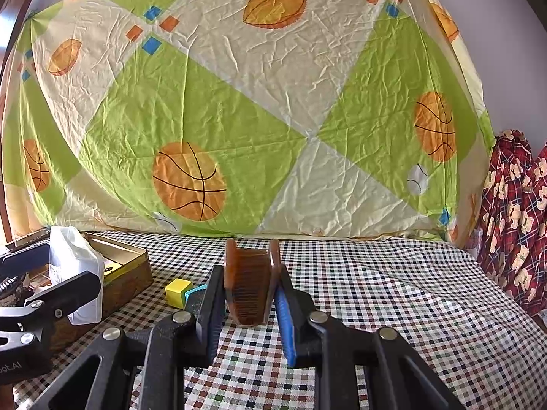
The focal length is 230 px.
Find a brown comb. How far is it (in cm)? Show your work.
Position in the image: (252, 271)
Edges: (223, 282), (277, 282)
Size in the image = 277 − 223 = 54 px
Physical size ≈ 2.5 cm
Depth = focal length × physical size ÷ size in the image = 230 × 2.5 ÷ 54 = 10.6 cm
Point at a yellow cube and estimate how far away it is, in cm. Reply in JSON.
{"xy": [176, 290], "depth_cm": 26.5}
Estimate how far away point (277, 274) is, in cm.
10.6
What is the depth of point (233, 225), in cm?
46.6
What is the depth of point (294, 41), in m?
0.363
